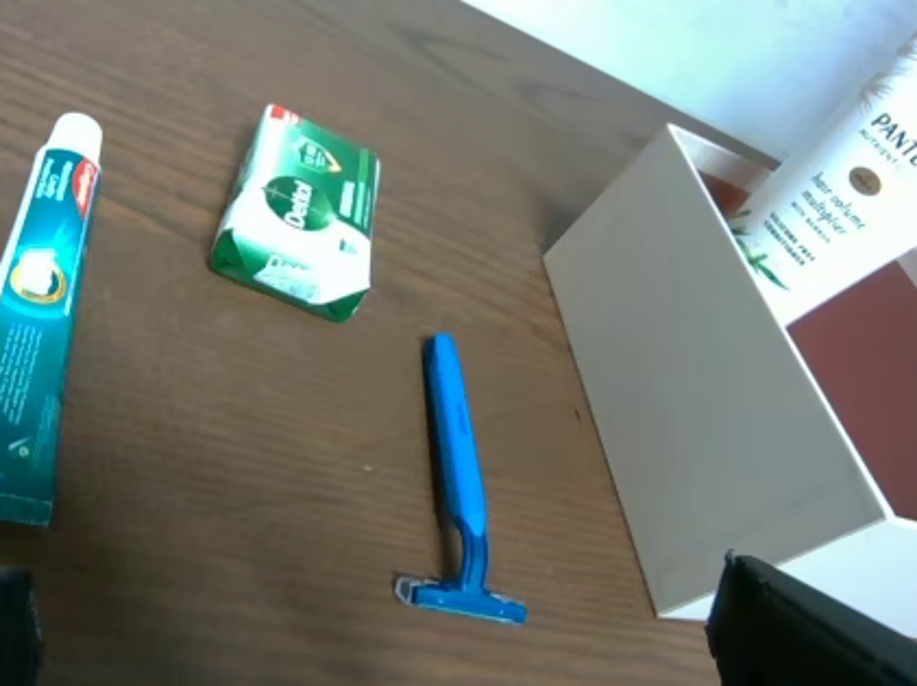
In the photo, is the green soap packet @ [295, 238] further right or further left than the razor @ [458, 597]?
1) right
2) left
Answer: 2
Is the green soap packet @ [295, 238] too broad to fit between fingers with a 42 mm opening?
1) No
2) Yes
Answer: 2
In the image, going from the razor @ [458, 597] to the green soap packet @ [295, 238], is the direction up or down?
1) down
2) up
Answer: 2
